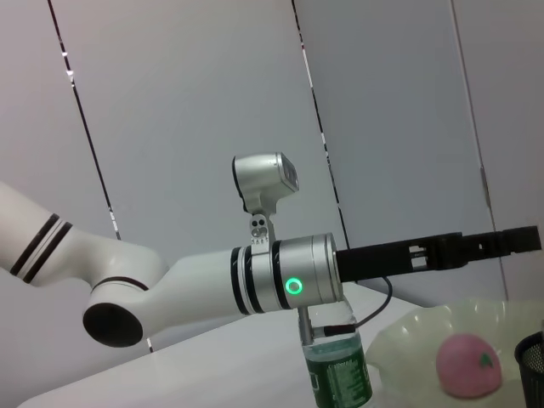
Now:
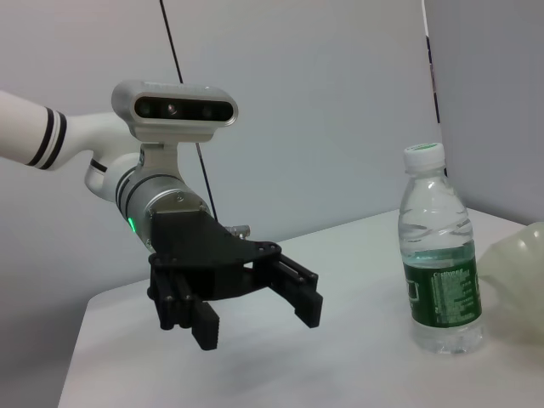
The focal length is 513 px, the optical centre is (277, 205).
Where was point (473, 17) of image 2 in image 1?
[359, 131]
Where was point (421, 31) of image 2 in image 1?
[320, 138]
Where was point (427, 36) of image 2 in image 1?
[325, 143]
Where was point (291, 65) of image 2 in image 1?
[209, 171]
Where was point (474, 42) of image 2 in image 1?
[362, 151]
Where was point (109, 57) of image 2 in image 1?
[36, 171]
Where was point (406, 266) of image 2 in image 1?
[307, 360]
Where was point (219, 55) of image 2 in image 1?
[142, 165]
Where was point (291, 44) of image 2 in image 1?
[207, 153]
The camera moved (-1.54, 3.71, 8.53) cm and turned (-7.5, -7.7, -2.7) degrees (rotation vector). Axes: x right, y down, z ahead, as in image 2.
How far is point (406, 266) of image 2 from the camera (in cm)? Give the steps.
In image 1: (307, 360)
Lens distortion: small
Corrected for the turn = (307, 360) rotated by (7.5, 7.7, 2.7) degrees = (369, 294)
Parallax in x = 369 - 406 = -37 px
Pixels from centre = 369 - 277 = 92 px
Depth = (focal length × move right - pixels from centre × move ahead) / parallax = (513 × (-1.54) - 92 × 8.53) / (-37) = (-790.02 - 784.76) / (-37) = -1574.78 / (-37) = 42.6 cm
